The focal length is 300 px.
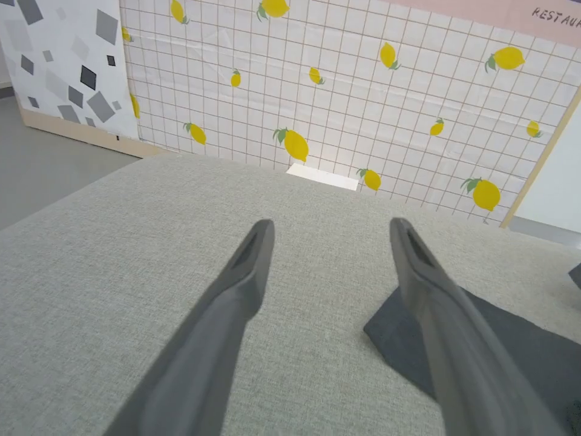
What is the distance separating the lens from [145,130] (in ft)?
3.613

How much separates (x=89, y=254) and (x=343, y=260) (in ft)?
0.744

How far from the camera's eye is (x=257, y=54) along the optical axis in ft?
2.757

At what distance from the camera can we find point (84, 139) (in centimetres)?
120.1

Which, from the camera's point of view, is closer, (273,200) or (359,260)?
(359,260)

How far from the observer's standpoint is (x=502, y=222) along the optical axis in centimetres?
85.8

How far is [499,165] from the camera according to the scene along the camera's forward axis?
30.78 inches

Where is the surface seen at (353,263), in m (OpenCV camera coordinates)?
(0.060, 0.044, 0.286)

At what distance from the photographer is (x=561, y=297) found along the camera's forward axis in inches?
10.80

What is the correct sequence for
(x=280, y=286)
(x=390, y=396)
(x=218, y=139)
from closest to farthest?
(x=390, y=396)
(x=280, y=286)
(x=218, y=139)

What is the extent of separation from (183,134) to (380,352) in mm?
1032

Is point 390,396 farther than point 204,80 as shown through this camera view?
No

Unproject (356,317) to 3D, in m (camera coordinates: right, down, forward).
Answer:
(0.052, 0.079, 0.235)

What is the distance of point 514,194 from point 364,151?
46.2cm

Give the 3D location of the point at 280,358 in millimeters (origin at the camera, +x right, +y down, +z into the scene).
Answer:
(-7, 95, 205)

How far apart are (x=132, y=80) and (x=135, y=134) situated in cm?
19.4

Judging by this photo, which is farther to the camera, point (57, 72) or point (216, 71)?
point (57, 72)

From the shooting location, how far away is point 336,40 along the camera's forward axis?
758 millimetres

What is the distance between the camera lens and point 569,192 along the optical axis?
0.920 metres

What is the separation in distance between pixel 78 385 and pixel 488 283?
338 mm

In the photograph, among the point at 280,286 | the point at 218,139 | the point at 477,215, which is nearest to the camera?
the point at 280,286

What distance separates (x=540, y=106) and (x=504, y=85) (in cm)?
10.8

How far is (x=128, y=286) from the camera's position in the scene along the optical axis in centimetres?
24.8
